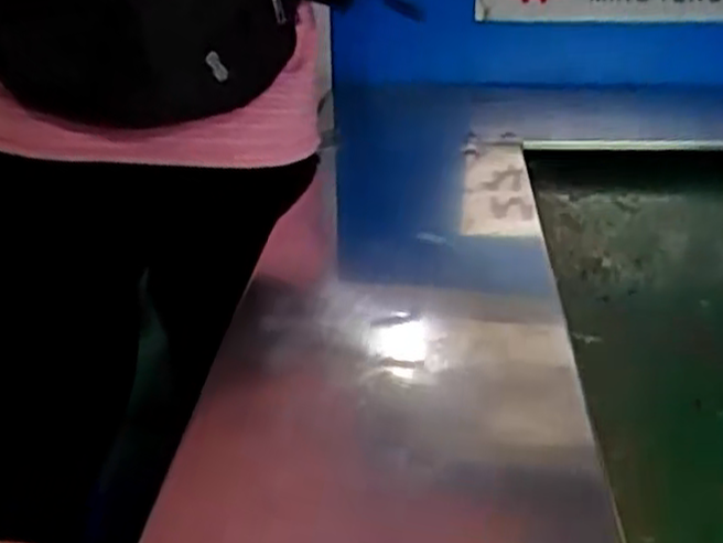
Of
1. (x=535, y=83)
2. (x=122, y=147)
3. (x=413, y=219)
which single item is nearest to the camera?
(x=122, y=147)

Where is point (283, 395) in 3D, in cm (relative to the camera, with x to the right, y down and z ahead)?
(-9.5, 15.1, 105.0)

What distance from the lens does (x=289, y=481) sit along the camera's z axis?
1109 mm

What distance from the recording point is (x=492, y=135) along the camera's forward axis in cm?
104.7

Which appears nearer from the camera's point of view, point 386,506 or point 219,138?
point 219,138

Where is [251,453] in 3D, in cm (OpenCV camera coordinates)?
(-14.0, 23.1, 109.9)

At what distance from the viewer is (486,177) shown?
45.70 inches

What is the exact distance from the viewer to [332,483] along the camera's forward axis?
3.594 feet

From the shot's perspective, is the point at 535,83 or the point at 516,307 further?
the point at 516,307

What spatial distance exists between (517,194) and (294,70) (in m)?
0.539

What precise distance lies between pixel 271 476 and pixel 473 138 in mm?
493

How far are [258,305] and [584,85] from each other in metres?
0.531

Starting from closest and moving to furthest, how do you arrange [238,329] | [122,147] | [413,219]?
[122,147]
[238,329]
[413,219]

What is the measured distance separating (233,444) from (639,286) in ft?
1.885

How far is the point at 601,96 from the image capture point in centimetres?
118.4

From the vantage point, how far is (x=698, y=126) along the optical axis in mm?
1240

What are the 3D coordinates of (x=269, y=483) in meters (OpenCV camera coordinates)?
(-0.118, 0.273, 1.110)

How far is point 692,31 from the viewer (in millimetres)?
1108

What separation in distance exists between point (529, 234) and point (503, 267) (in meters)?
0.071

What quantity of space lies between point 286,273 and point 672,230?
1.568ft

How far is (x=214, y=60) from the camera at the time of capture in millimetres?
702

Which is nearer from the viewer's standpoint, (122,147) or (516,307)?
(122,147)

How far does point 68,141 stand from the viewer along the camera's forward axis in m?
0.754
